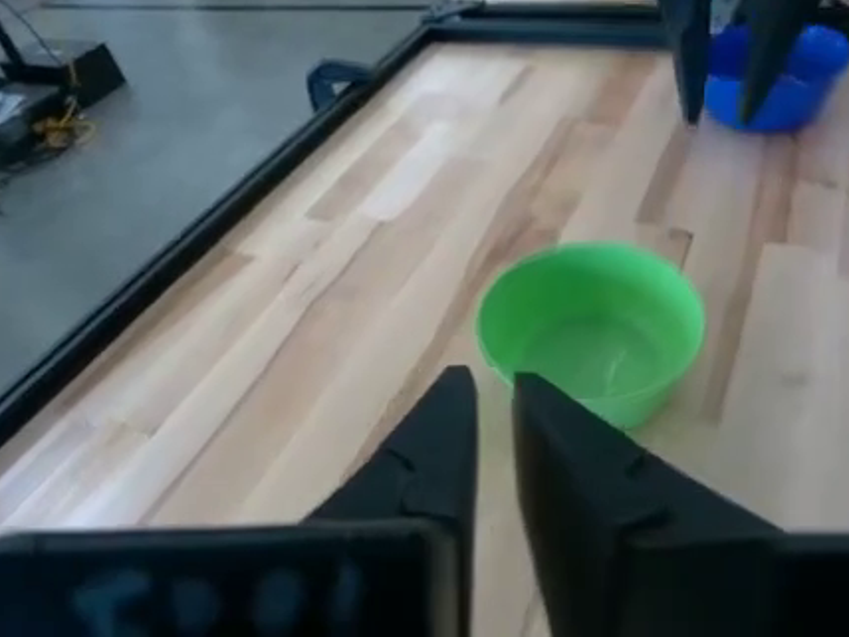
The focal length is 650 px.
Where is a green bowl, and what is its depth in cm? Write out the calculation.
Location: (596, 336)
Endpoints: (492, 283), (691, 362)
Size in pixels = sqrt((691 - 492)**2 + (362 - 283)**2) = 214 px
Physical size ~ 11.6 cm
Depth = focal length * physical size / size in pixels = 650 * 11.6 / 214 = 35.2 cm
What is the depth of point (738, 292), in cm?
39.5
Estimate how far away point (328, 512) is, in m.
0.06
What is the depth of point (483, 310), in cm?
36.3
